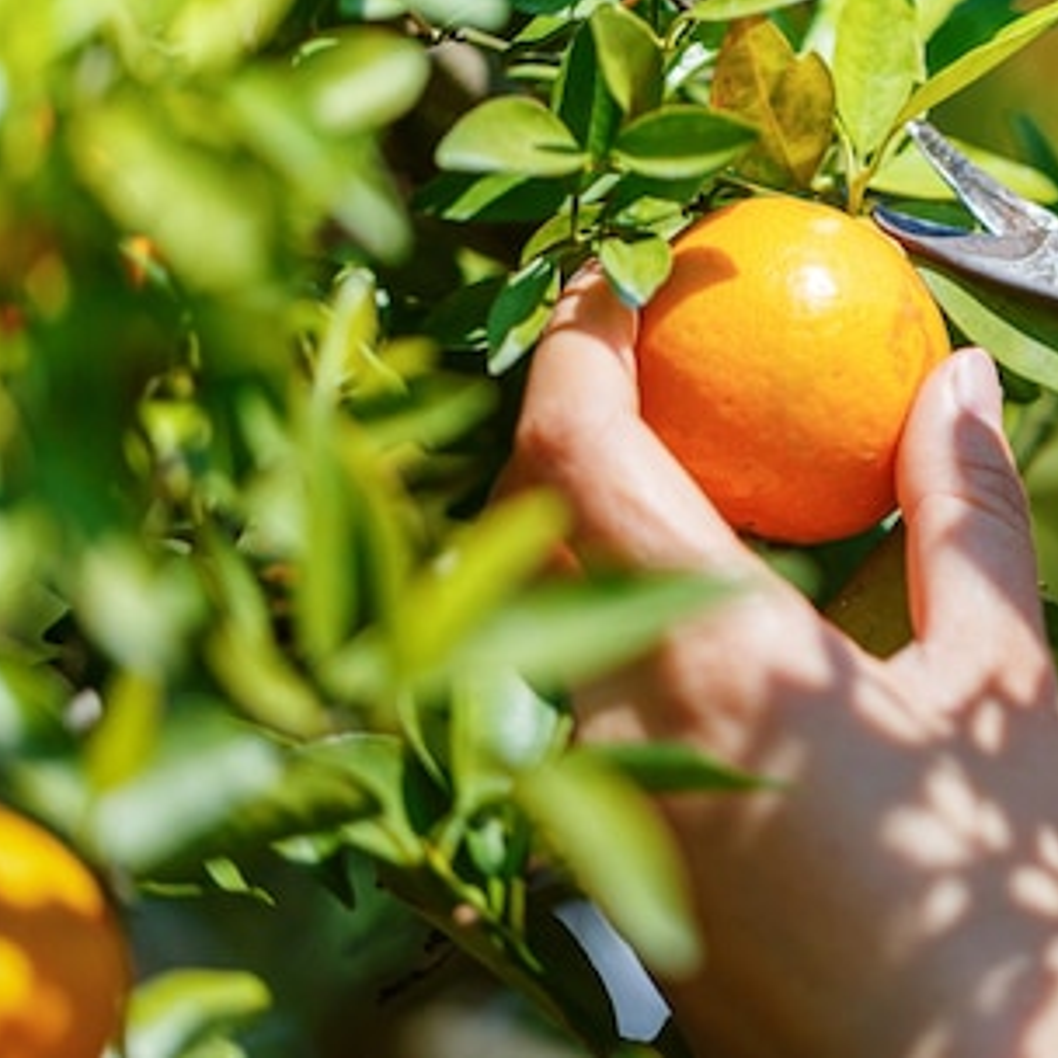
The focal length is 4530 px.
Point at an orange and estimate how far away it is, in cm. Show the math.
Location: (788, 367)
Opposite edges: (777, 196), (802, 541)
Apparent span = sqrt((802 - 777)**2 + (541 - 196)**2) = 346 px
Actual span ~ 5.6 cm
Distance from the camera = focal length * actual span / apparent span = 4530 * 5.6 / 346 = 73.3 cm
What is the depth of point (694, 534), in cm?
68.8
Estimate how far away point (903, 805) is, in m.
0.691
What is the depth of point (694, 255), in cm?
73.2
